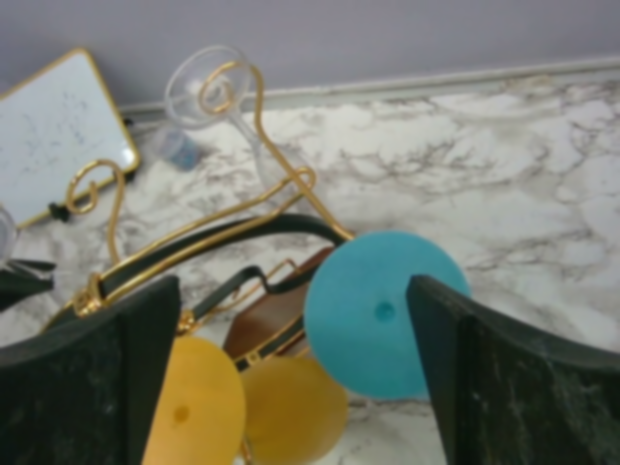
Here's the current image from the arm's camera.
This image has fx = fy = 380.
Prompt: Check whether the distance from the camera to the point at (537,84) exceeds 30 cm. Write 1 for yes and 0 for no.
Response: 1

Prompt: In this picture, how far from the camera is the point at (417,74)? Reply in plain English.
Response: The point at (417,74) lies at roughly 52.8 cm from the camera.

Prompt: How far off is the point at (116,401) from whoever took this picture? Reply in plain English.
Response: Looking through the camera, the point at (116,401) is about 9.7 cm away.

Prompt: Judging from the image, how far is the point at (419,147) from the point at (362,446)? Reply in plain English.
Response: Straight-line distance, the point at (419,147) to the point at (362,446): 35.5 cm.

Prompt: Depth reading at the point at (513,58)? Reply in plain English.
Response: The camera sees the point at (513,58) at a depth of 47.6 cm.

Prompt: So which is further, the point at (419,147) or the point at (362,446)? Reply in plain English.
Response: Of the point at (419,147) and the point at (362,446), the more remote from the camera is the point at (419,147).

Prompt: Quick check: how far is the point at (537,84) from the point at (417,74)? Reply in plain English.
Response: Between the point at (537,84) and the point at (417,74), the distance is 15.1 cm.

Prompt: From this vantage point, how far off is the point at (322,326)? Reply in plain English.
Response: The point at (322,326) lies at roughly 17.6 cm from the camera.

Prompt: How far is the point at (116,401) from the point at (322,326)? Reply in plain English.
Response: The real-world distance between the point at (116,401) and the point at (322,326) is approximately 9.6 cm.

